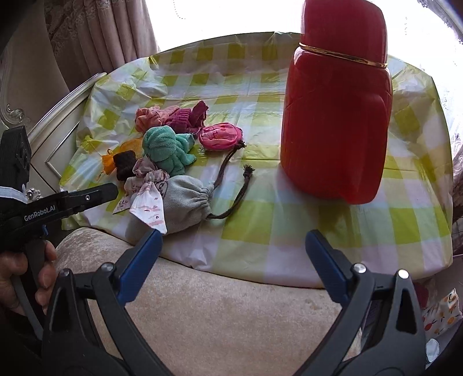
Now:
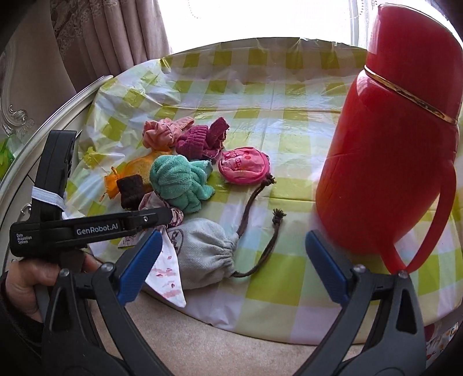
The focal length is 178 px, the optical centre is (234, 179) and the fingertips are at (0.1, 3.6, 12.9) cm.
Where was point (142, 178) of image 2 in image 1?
[135, 153]
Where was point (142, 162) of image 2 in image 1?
[135, 143]
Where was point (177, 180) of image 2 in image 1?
[164, 143]
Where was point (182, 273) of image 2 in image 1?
[166, 214]
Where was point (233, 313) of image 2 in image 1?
[211, 253]
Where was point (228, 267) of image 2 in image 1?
[205, 208]
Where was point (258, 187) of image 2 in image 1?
[231, 151]
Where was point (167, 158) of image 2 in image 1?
[156, 128]
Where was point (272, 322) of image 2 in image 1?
[246, 260]
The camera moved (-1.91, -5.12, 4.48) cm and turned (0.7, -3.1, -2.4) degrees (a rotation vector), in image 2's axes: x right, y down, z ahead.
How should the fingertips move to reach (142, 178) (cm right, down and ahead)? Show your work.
Same point in image 1: (135, 153)
Lens distortion: too large to triangulate
Estimated depth ≈ 28.0 cm
Right of the camera ≈ -15.9 cm
Down from the camera ≈ -0.3 cm
From the fingertips = (right, down, depth) − fingertips = (-15.9, -0.3, 28.0) − (0.1, 3.6, 12.9) = (-16.0, -3.9, 15.1) cm
Would closing now pinch that exact spot? no
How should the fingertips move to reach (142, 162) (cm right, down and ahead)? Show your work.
Same point in image 1: (135, 143)
Lens distortion: too large to triangulate
Estimated depth ≈ 29.8 cm
Right of the camera ≈ -16.9 cm
Down from the camera ≈ -3.2 cm
From the fingertips = (right, down, depth) − fingertips = (-16.9, -3.2, 29.8) − (0.1, 3.6, 12.9) = (-17.0, -6.8, 16.9) cm
Would closing now pinch that exact spot? no
